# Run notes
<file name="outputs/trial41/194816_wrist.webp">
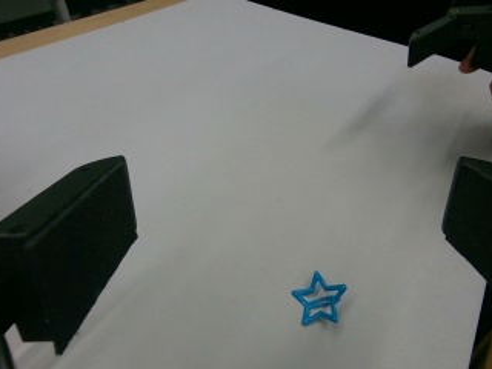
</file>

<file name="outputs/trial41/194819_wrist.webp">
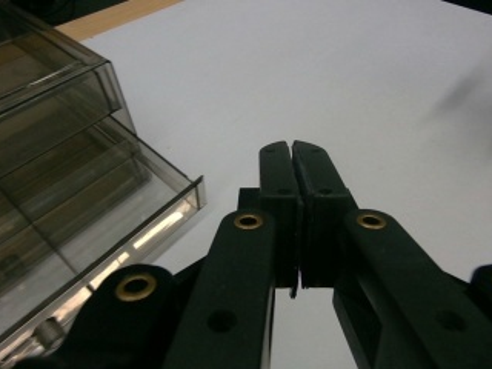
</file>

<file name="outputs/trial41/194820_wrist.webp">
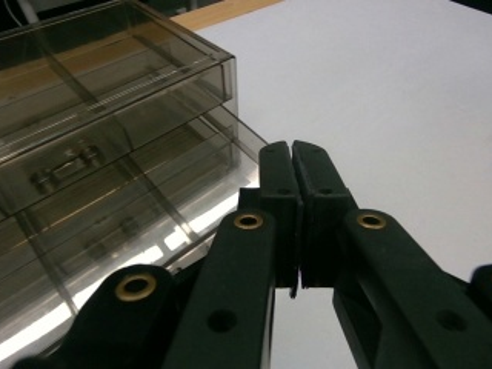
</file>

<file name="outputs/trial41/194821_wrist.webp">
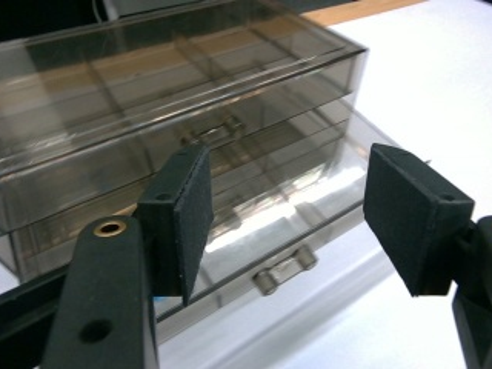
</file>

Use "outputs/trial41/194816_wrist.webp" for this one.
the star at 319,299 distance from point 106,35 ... 17.2 in
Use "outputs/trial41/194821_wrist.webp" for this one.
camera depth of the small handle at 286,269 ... 6.7 in
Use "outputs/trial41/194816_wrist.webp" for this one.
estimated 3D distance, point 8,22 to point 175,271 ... 79.8 in
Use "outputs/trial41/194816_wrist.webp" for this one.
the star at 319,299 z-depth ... 7.7 in
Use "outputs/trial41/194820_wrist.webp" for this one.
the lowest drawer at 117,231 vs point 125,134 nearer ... Point 125,134
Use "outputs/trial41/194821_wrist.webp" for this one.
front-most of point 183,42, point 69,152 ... Point 69,152
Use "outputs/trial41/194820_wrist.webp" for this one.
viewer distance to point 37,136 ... 6.8 in
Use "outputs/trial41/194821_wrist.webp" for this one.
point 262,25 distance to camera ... 11.3 in
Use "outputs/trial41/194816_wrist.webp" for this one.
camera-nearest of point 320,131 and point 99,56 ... Point 320,131
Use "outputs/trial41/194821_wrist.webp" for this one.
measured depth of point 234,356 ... 7.5 in
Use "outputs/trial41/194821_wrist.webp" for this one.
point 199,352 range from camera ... 7.6 in
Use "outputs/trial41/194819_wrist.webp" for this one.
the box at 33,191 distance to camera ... 8.1 in
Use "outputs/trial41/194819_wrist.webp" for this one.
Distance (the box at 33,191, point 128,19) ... 14.2 in
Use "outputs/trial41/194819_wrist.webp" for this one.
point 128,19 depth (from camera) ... 18.7 in
